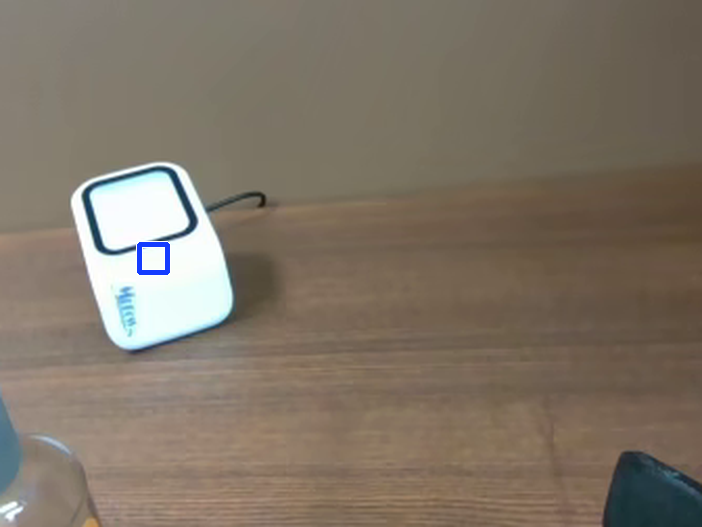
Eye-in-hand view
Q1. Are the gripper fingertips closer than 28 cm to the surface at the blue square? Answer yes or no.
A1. No.

